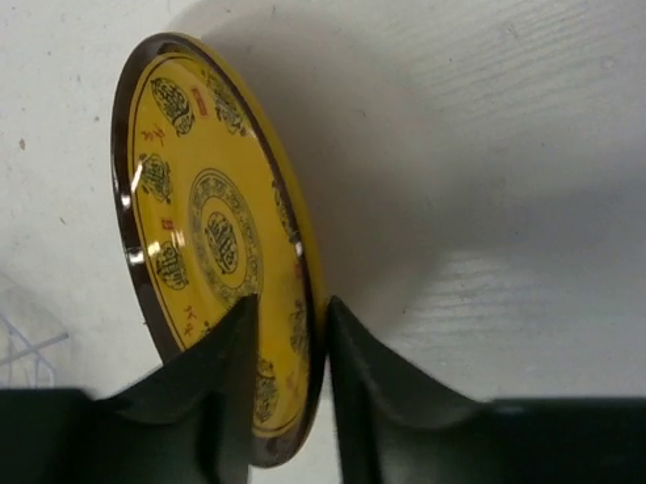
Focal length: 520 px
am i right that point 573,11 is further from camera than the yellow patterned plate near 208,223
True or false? False
